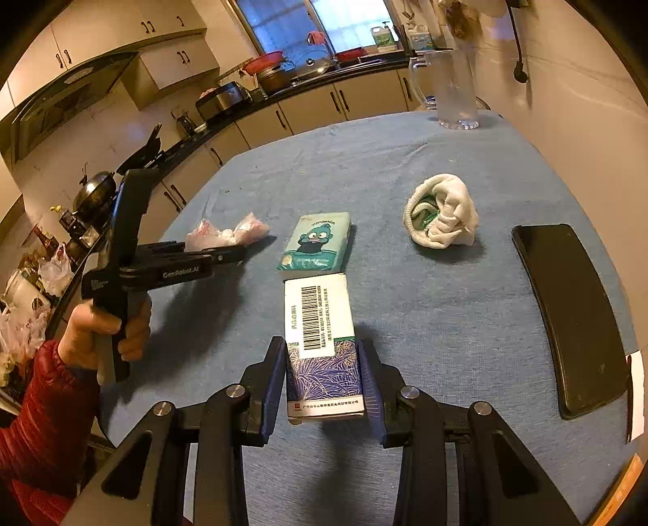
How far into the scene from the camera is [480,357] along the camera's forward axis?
0.422 ft

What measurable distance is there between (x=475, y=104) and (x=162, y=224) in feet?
4.08

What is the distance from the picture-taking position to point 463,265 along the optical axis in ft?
0.58

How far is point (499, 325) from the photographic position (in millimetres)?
136

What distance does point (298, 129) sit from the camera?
1365mm

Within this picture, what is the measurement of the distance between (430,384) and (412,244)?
12.5cm

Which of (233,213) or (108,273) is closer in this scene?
(108,273)

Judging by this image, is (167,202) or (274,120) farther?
(274,120)

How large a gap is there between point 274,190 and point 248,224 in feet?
0.43

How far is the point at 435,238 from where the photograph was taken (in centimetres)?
18.0

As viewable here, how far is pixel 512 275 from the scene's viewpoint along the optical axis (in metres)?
0.15

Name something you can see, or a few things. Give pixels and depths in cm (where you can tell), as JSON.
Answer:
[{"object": "balled white sock", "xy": [442, 217], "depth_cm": 17.1}, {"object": "black phone", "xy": [571, 320]}, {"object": "clear pitcher", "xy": [454, 89]}, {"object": "teal tissue pack", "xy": [316, 243], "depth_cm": 22.4}, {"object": "bag", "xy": [227, 233], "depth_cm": 27.2}]

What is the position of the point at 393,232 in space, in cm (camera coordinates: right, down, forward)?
(7.1, -4.5, 22.7)

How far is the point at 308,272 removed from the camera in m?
0.21

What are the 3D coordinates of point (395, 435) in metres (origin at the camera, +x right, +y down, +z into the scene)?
(0.023, 0.047, 0.062)

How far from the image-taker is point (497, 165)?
9.32 inches

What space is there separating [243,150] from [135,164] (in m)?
0.75

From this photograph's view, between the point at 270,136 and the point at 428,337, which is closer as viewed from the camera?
the point at 428,337
